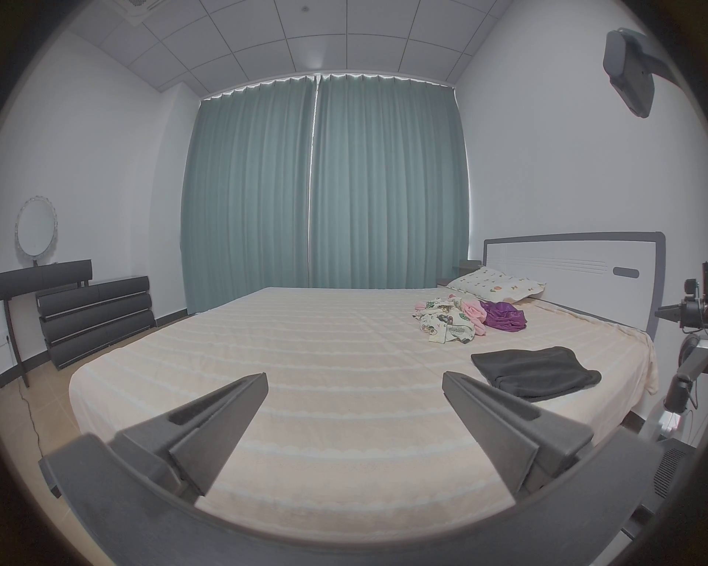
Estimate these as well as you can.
distance from camera to the spot at (362, 160)? [meters]

Roughly 1.745 m.

Tell me how far into the scene the spot at (490, 136) sits, measured from the camera. [meters]

Roughly 1.262 m.

I want to know how far the spot at (427, 334) is from the camera. [meters]

Roughly 0.633 m.

What's the depth of the spot at (276, 319) in this frame? [meters]

Roughly 0.762 m.

What's the front-to-back distance from the spot at (419, 371) to the spot at (528, 285), relative to the camera? [meters]

Roughly 0.555 m.

Estimate the camera's range to the spot at (464, 149). [meters]

Roughly 1.713 m.

